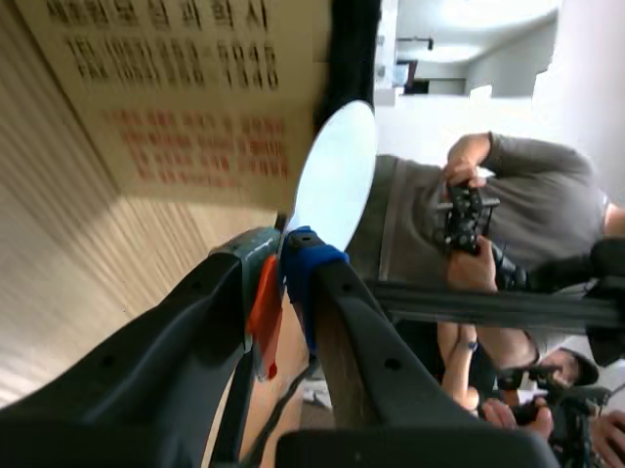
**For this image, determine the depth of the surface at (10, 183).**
Around 13.0 centimeters

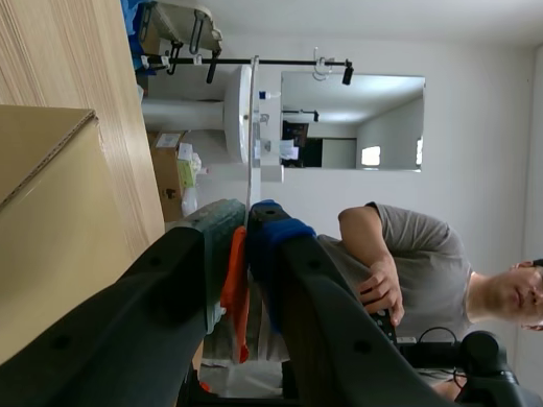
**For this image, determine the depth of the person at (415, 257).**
Around 102.5 centimeters

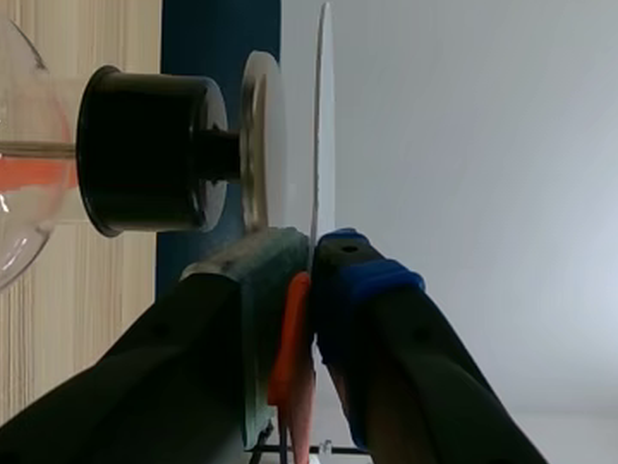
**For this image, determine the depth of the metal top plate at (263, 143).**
Around 15.2 centimeters

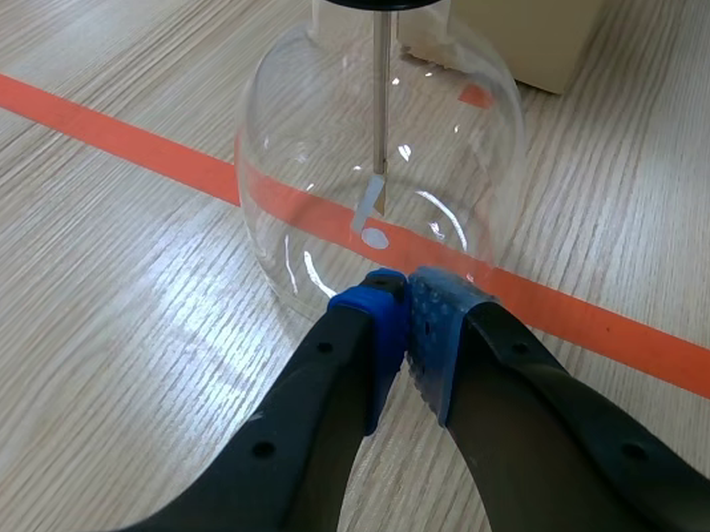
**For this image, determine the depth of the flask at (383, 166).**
Around 14.2 centimeters

